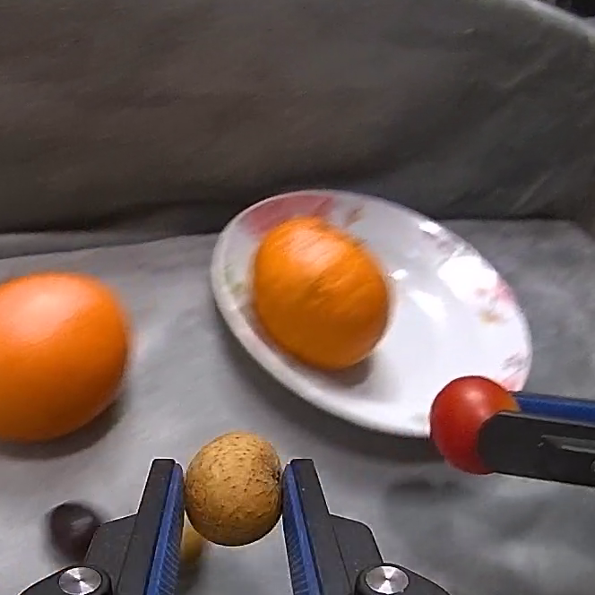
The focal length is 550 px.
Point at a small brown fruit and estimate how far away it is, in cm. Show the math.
Pixel: (236, 472)
Edge pixels: (232, 433), (232, 545)
Apparent span = 545 − 433 = 112 px
Real span ≈ 2.5 cm
Distance = focal length × real span ÷ apparent span = 550 × 2.5 ÷ 112 = 12.3 cm
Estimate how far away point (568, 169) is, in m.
0.42
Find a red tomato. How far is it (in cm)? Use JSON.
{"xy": [465, 403], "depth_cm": 16.0}
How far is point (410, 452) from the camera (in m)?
0.25
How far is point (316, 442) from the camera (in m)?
0.24
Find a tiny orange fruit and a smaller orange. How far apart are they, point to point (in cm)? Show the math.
Tiny orange fruit: pixel (42, 347), depth ≈ 18.7 cm
Smaller orange: pixel (321, 290), depth ≈ 22.5 cm
Offset across the image ≈ 10.6 cm
Depth offset = 22.5 − 18.7 = 3.8 cm
Straight-line distance = √(offset across the image² + depth offset²) = √(10.6² + 3.8²) = 11.3 cm
